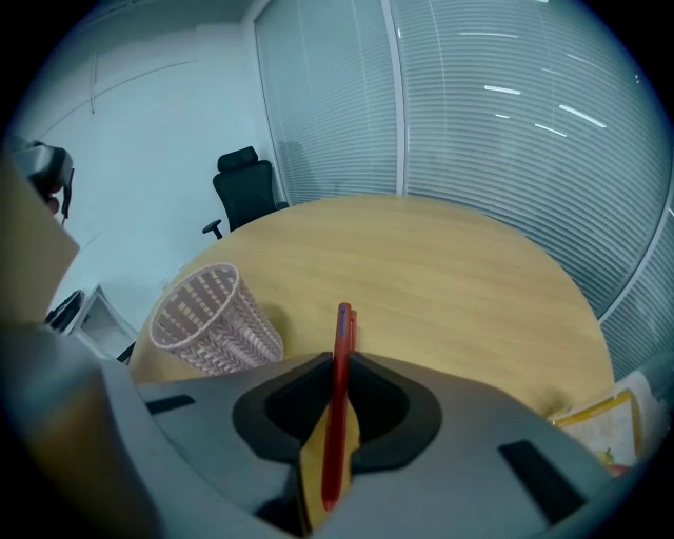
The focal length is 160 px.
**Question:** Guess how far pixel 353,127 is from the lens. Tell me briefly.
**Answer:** Around 62.9 cm.

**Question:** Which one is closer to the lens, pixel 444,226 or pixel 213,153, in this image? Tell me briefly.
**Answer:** Pixel 444,226 is nearer the lens.

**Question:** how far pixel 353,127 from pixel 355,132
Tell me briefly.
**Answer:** Best guess: 2.5 cm.

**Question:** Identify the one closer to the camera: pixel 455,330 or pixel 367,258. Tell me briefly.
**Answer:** Closer: pixel 455,330

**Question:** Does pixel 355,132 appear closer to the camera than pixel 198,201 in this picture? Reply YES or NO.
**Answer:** YES

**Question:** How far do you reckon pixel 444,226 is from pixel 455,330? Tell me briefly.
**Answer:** I get 31.2 cm.

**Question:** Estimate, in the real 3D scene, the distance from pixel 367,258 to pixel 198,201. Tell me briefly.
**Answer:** I get 159.1 cm.

